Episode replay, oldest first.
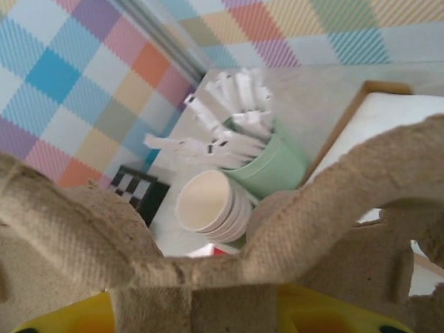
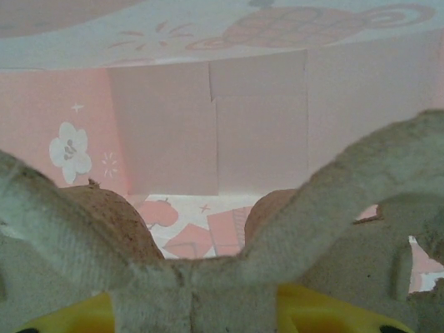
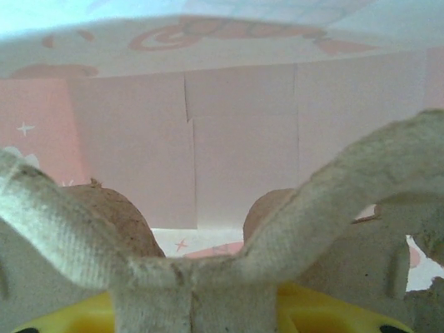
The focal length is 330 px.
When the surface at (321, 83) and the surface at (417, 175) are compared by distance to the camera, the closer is the surface at (417, 175).
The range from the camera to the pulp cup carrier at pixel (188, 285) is 0.06 m.
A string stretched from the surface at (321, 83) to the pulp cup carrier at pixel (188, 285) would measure 0.15 m.
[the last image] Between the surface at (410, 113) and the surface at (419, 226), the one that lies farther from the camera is the surface at (410, 113).
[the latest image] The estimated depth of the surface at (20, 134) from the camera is 0.21 m.
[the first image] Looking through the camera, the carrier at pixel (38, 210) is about 0.06 m away.
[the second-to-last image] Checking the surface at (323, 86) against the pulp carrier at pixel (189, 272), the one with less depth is the pulp carrier at pixel (189, 272).
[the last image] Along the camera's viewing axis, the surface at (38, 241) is 0.06 m out.
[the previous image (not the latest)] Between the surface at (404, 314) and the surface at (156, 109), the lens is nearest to the surface at (404, 314).
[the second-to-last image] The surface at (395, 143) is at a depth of 0.07 m.
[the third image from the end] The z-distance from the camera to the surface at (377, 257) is 0.10 m.
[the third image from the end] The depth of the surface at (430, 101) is 0.44 m.
